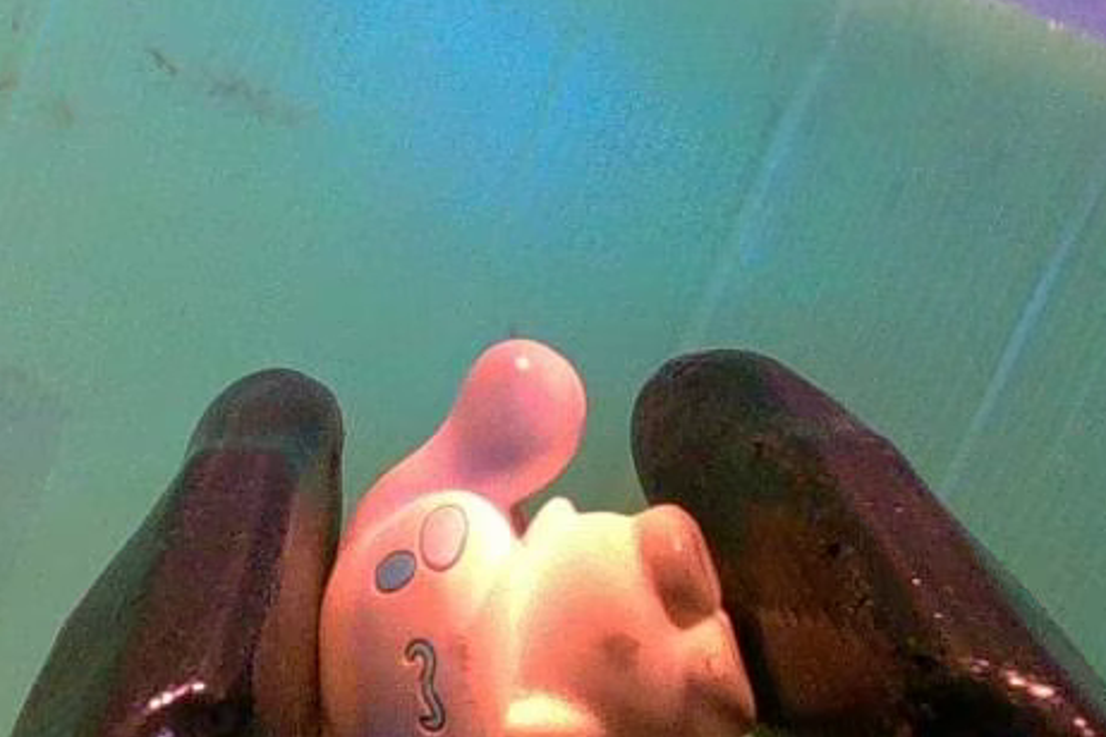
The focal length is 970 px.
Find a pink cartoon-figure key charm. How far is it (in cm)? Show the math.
Location: (494, 656)
Edges: (338, 556), (738, 733)
Apparent size = sqrt((738 - 338)^2 + (733 - 556)^2) = 437 px
Actual size ≈ 3.5 cm
Distance = focal length * actual size / apparent size = 970 * 3.5 / 437 = 7.8 cm
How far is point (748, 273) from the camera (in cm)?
12.8
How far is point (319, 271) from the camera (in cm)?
13.6
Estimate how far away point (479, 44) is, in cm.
13.1
